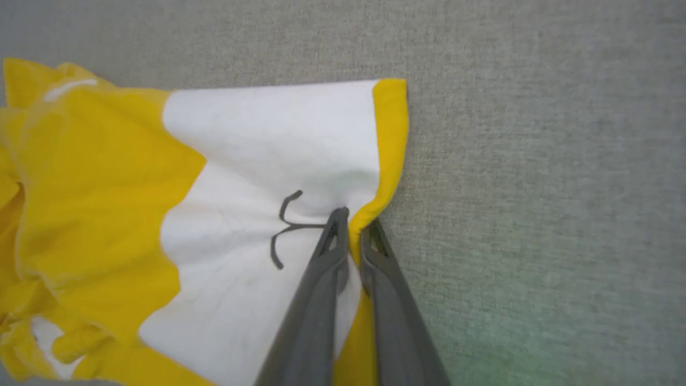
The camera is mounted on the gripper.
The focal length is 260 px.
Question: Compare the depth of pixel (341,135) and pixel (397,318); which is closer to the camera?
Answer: pixel (397,318)

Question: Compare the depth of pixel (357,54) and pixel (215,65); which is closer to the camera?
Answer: pixel (357,54)

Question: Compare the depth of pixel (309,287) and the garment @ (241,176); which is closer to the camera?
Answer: pixel (309,287)

